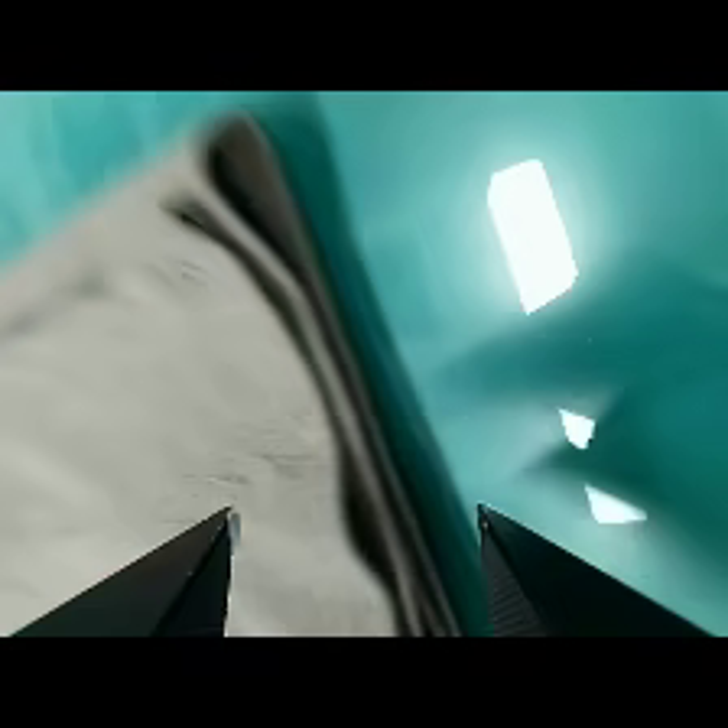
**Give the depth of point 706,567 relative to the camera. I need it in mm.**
166 mm from the camera.

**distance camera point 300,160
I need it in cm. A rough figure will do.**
19 cm or so.

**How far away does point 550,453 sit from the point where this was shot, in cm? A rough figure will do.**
It's roughly 18 cm from the lens.

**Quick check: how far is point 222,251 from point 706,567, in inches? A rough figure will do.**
Best guess: 6 in.

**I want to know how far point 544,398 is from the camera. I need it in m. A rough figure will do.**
Depth: 0.17 m.

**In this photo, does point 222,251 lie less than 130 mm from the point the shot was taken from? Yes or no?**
no

